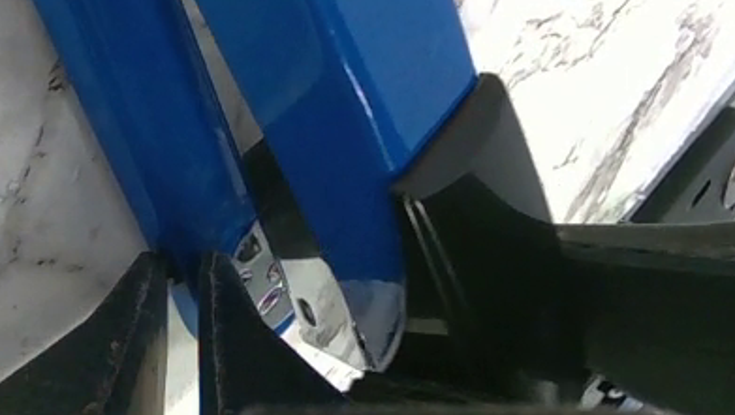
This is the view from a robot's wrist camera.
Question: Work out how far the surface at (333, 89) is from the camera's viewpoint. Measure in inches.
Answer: About 3.7 in from the camera.

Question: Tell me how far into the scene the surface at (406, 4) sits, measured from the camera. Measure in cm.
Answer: Its depth is about 9.6 cm.

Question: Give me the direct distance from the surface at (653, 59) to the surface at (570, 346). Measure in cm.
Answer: About 18.8 cm, straight-line.

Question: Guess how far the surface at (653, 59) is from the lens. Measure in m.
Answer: The depth is 0.300 m.

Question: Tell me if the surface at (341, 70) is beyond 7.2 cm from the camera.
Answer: yes

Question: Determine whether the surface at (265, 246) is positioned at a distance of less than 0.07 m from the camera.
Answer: no

